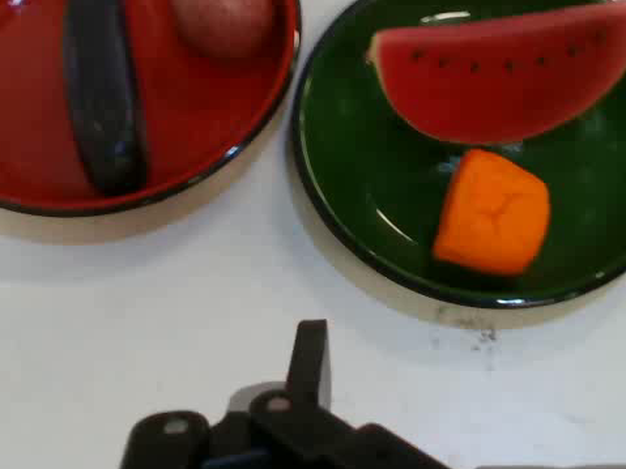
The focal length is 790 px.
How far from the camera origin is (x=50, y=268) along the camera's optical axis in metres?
0.455

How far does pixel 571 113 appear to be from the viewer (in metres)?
0.422

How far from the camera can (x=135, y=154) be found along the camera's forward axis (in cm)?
44.6

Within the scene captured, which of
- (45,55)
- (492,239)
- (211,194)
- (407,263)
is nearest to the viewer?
(492,239)

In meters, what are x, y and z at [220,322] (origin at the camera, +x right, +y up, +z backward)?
(-0.050, -0.048, -0.436)

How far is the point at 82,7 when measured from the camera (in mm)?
473

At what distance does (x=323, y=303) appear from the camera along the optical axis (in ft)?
1.429

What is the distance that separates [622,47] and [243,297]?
23.8 centimetres

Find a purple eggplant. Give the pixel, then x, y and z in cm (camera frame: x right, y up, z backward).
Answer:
(101, 86), at (-11.8, 8.3, -44.9)

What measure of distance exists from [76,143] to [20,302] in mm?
93

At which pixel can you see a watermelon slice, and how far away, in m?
[506, 68], 0.412 m

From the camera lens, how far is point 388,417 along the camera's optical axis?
409 mm

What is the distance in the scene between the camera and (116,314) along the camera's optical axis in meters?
0.442

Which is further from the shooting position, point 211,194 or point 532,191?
point 211,194

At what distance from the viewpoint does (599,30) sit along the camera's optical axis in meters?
0.386

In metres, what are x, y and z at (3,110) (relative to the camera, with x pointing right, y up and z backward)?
(-0.188, 0.076, -0.494)

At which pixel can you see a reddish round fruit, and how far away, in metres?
(221, 3), 0.450 metres

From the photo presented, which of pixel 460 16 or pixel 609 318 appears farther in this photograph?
pixel 460 16

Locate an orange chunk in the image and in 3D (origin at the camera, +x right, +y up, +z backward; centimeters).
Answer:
(492, 214), at (9.0, 1.0, -39.3)

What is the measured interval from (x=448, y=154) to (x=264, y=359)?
15.9cm

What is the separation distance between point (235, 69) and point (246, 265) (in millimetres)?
128

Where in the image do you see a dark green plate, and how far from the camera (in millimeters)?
(357, 165), 458 millimeters
